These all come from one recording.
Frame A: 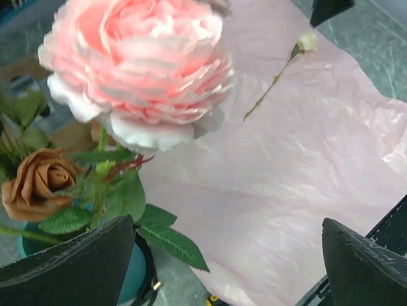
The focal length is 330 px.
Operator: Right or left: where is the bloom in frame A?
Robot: left
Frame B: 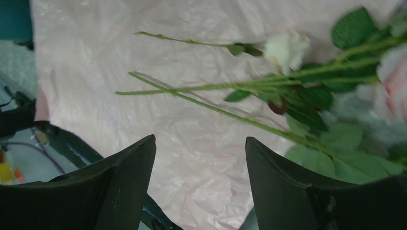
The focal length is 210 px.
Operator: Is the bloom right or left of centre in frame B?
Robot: right
